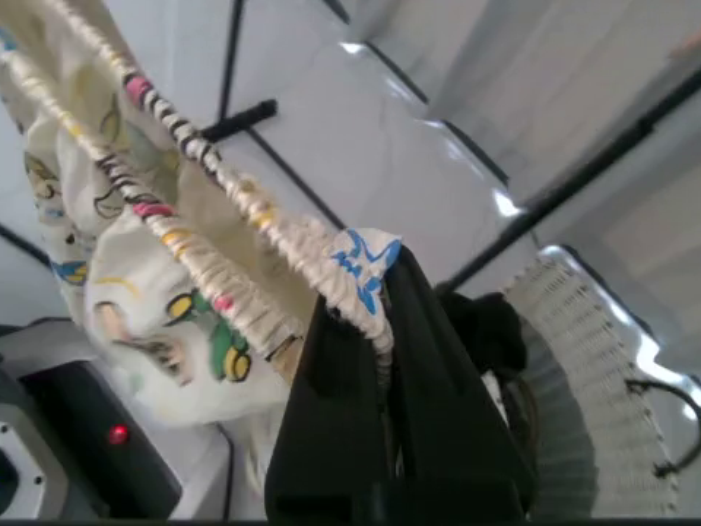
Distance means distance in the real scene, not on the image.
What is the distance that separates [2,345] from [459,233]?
3.763 feet

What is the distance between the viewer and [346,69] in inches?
62.46

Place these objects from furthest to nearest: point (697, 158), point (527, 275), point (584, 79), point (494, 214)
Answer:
point (494, 214) → point (584, 79) → point (697, 158) → point (527, 275)

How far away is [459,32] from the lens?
4.786 feet

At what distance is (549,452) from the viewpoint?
36.82 inches

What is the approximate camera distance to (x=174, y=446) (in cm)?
67.0

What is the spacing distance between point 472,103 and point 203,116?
32.87 inches

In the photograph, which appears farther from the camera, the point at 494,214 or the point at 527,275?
the point at 494,214

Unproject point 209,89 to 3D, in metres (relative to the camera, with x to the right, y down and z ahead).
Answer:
(-0.411, -0.503, 1.352)

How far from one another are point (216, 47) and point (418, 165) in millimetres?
723

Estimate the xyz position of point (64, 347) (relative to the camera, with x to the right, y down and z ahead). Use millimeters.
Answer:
(-425, 125, 678)

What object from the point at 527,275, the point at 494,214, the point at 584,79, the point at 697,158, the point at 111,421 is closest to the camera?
the point at 111,421

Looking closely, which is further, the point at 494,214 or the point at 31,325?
the point at 494,214

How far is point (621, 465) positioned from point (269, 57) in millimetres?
1407

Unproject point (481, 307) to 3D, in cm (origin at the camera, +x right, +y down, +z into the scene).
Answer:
(17.8, 6.1, 65.8)

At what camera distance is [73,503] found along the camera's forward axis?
0.442 metres

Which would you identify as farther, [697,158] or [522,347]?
[697,158]

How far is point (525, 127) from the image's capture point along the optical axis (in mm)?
1465

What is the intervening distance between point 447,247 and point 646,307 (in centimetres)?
62.8

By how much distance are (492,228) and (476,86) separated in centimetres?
44.6

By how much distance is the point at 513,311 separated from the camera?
66.4cm

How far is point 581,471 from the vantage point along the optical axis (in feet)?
2.824

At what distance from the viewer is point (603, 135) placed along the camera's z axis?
1.278m
